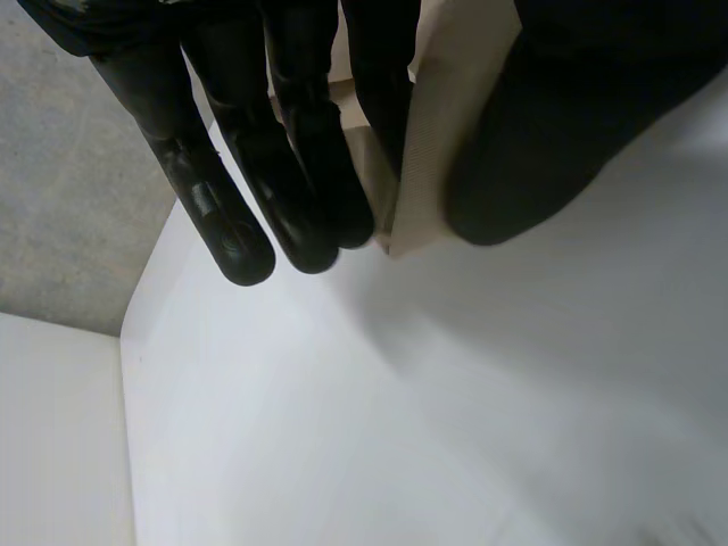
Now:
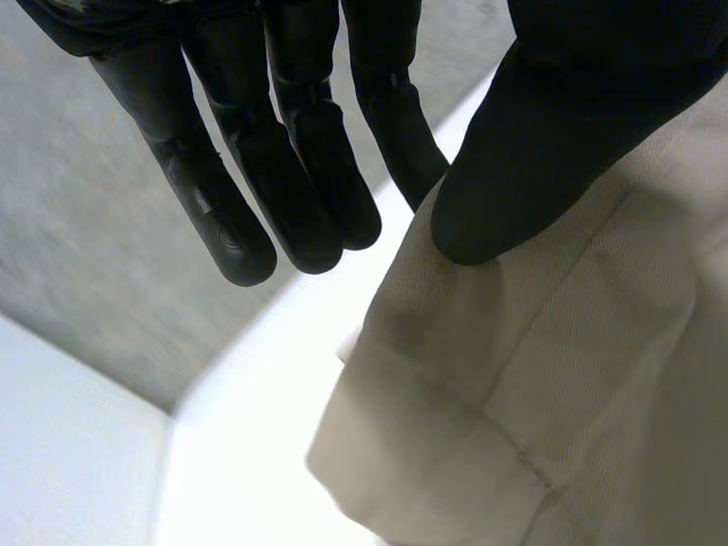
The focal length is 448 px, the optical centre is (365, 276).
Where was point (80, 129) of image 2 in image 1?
out of view
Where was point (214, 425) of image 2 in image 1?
[161, 328]
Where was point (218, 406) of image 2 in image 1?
[161, 307]
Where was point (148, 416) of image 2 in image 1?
[88, 345]
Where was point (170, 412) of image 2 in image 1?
[116, 334]
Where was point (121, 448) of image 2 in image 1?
[59, 385]
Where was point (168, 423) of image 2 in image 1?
[117, 347]
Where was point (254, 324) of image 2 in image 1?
[177, 209]
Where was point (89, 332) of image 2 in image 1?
out of view
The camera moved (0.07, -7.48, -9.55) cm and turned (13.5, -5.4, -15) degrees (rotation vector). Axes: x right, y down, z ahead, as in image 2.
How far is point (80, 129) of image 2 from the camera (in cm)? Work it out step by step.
In image 1: out of view, so can't triangulate
Estimated depth ≈ 55.3 cm
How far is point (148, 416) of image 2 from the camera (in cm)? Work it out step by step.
In image 1: (88, 345)
Lens distortion: small
Corrected for the turn = (88, 345) rotated by (-13.5, 5.4, 15) degrees = (110, 381)
Parallax in x = 110 - 148 = -38 px
Pixels from centre = 110 - 365 = -255 px
Depth = (focal length * move right - pixels from centre * move ahead) / parallax = (448 * 0.07 - (-255) * (-9.55)) / (-38) = (31.36 - 2435.25) / (-38) = -2403.89 / (-38) = 63.3 cm
